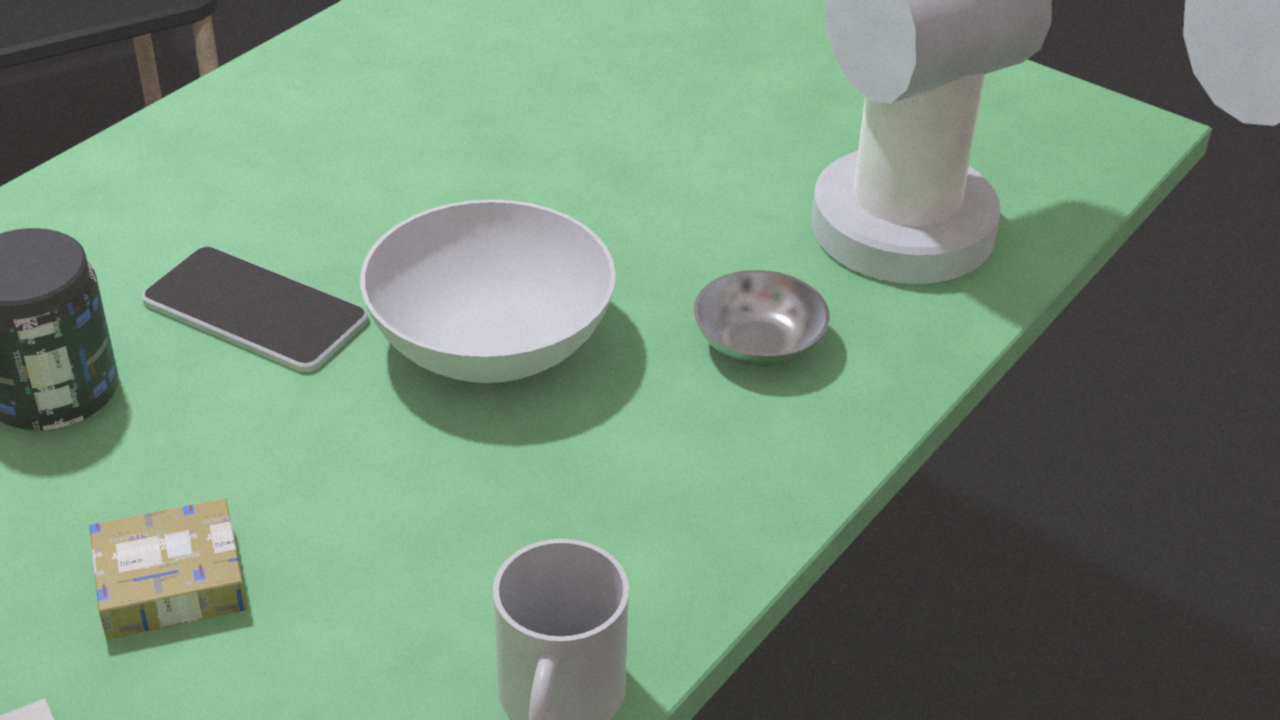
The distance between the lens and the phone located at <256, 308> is 126cm.
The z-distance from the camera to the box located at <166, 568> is 104cm.
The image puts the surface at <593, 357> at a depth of 124cm.
